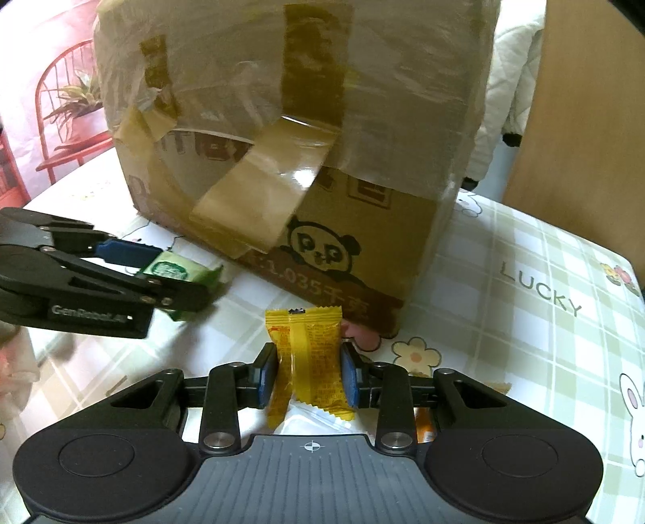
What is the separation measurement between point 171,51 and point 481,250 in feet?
0.924

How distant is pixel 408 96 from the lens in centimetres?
8.6

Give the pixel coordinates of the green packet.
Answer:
(177, 272)

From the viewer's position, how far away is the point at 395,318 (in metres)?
0.166

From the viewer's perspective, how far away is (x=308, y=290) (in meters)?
0.189

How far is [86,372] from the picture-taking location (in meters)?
0.153

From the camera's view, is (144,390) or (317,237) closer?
(144,390)

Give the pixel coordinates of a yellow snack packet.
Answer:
(308, 359)

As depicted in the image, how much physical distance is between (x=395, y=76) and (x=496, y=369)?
0.174m

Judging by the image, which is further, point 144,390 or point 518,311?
point 518,311

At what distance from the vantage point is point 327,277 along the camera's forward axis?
0.173 meters

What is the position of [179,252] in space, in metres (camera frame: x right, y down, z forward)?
(-0.112, -0.024, 0.234)

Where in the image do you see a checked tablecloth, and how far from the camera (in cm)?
(524, 331), 18.0 cm

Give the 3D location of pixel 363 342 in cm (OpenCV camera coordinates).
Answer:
(3.1, 3.7, 18.0)

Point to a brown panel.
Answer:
(585, 121)

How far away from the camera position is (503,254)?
0.784ft

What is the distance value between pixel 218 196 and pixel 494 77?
2.151ft

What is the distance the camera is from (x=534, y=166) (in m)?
0.377

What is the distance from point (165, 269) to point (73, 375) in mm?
104

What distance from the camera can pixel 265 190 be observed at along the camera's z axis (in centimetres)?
10.0

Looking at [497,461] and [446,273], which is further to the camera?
[446,273]
